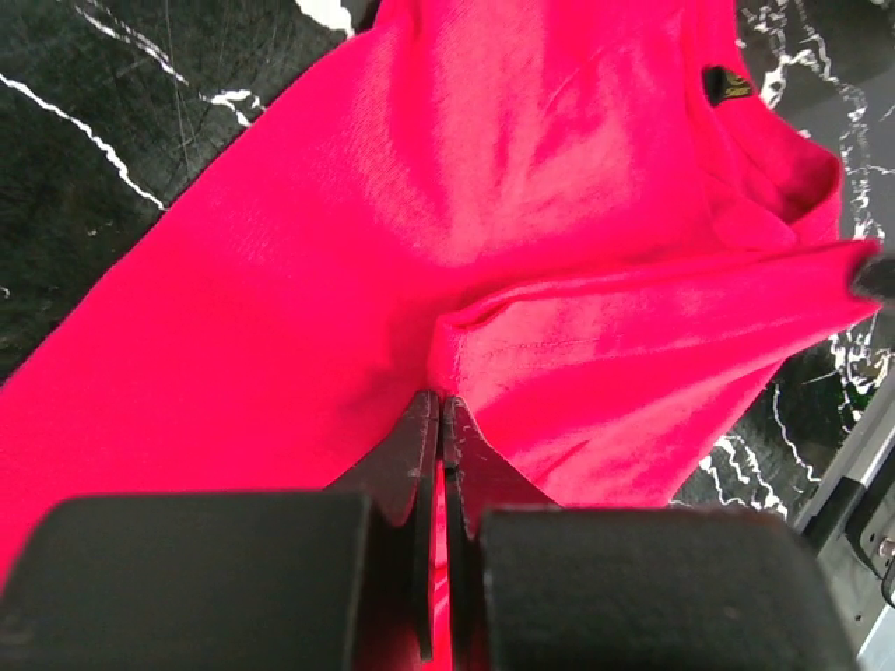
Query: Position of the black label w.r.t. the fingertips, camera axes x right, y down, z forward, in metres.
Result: (0.106, -0.116, 0.054)
